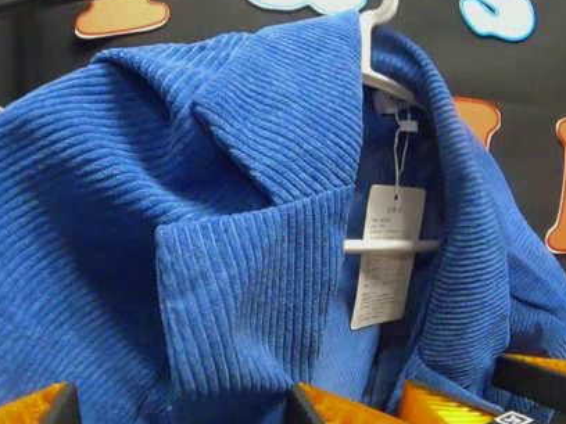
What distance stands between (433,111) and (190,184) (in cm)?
14.6

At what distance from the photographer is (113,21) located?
2.116 feet

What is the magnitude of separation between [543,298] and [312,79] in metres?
0.22

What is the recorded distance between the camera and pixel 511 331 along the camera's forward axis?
24.7 centimetres

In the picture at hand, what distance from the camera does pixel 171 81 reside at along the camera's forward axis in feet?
0.45

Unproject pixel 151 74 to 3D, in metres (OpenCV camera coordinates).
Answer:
(-0.042, -0.052, 0.135)

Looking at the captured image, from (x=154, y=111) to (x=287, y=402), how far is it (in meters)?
0.12

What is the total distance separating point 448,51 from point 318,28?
63.0cm

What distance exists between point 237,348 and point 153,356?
3.2 cm

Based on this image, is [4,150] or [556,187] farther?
[556,187]

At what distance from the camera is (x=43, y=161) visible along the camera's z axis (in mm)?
120

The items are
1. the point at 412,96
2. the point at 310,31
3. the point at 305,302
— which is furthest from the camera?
the point at 412,96

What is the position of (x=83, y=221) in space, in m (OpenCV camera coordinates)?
(-0.060, 0.004, 0.125)

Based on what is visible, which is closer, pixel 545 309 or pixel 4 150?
pixel 4 150

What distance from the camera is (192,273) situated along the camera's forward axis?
0.383 feet

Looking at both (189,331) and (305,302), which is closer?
(189,331)

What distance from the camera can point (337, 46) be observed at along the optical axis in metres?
0.18

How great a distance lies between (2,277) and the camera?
11.2 centimetres

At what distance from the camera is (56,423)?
0.10m

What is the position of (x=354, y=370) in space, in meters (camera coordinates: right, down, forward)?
(0.046, 0.105, 0.245)

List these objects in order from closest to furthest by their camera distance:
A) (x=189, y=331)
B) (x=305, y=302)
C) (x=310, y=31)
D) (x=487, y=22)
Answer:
1. (x=189, y=331)
2. (x=305, y=302)
3. (x=310, y=31)
4. (x=487, y=22)

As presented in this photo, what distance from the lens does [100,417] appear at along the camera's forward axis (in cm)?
12.3

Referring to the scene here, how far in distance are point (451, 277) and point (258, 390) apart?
0.14 meters
